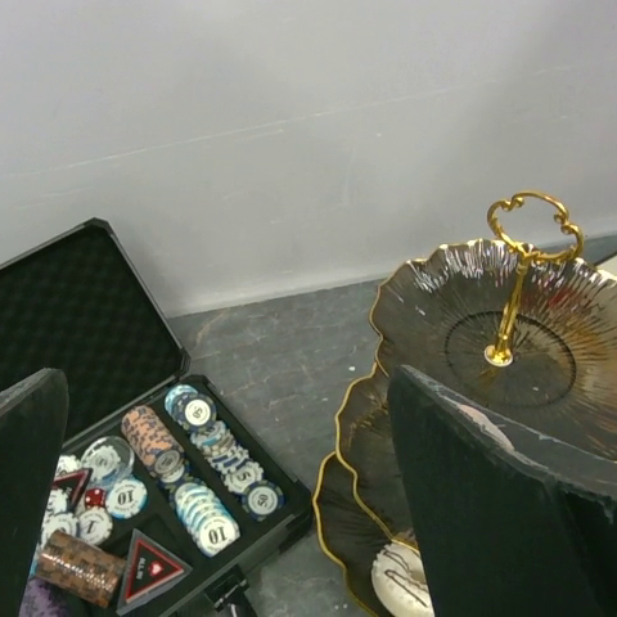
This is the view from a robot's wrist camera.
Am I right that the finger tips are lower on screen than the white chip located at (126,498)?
no

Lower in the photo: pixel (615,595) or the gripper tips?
pixel (615,595)

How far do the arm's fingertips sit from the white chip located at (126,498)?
16.4 inches

